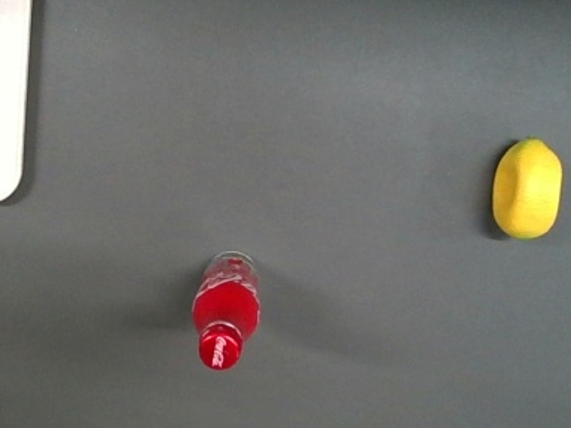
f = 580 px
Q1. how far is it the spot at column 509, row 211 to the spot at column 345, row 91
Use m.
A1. Taking depth into account, the spot at column 509, row 211 and the spot at column 345, row 91 are 0.176 meters apart.

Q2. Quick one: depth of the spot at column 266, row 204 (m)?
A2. By my estimate, the spot at column 266, row 204 is 0.543 meters from the camera.

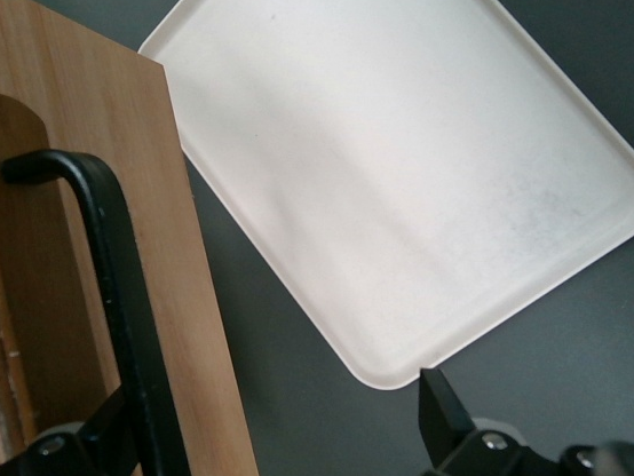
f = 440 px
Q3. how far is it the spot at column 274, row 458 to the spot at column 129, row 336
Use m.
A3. Taking depth into account, the spot at column 274, row 458 and the spot at column 129, row 336 are 0.359 meters apart.

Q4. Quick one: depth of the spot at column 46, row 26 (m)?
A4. By my estimate, the spot at column 46, row 26 is 0.168 meters from the camera.

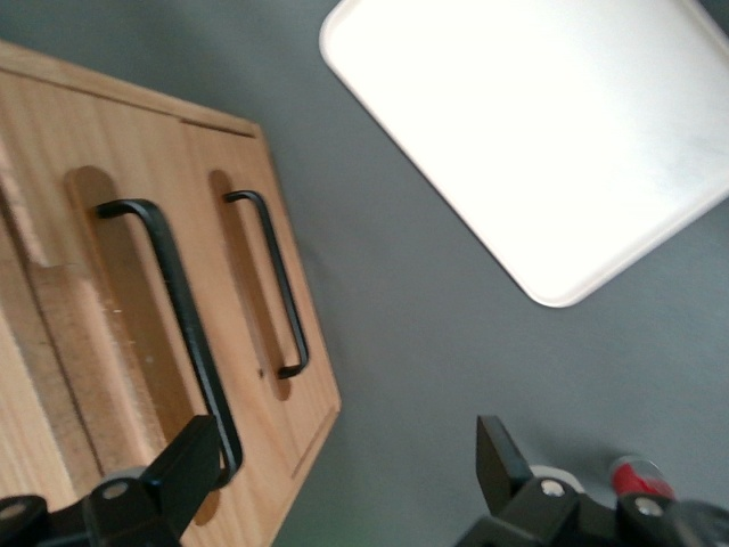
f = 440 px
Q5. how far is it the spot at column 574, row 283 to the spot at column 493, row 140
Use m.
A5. Taking depth into account, the spot at column 574, row 283 and the spot at column 493, row 140 are 0.170 meters apart.

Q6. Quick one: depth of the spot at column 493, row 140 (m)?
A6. By my estimate, the spot at column 493, row 140 is 0.443 meters from the camera.

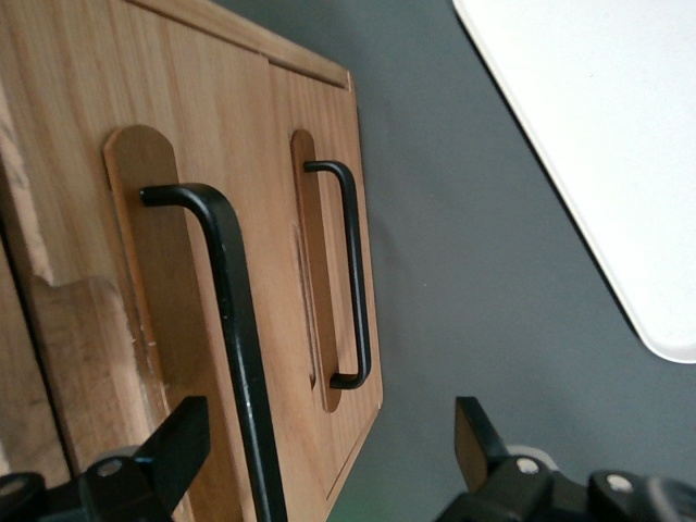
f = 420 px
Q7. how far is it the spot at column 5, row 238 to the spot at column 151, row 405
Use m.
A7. Taking depth into account, the spot at column 5, row 238 and the spot at column 151, row 405 are 0.072 meters apart.

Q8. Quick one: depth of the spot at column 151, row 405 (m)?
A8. By my estimate, the spot at column 151, row 405 is 0.152 meters from the camera.

